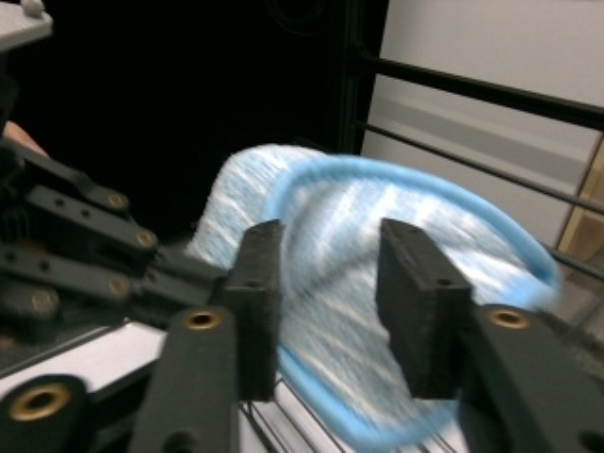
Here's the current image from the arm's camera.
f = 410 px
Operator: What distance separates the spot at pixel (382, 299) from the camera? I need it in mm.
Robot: Around 99mm.
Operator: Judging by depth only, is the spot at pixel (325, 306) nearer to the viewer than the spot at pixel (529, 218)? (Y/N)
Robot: Y.
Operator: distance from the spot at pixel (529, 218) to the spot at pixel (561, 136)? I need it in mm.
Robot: Around 278mm.
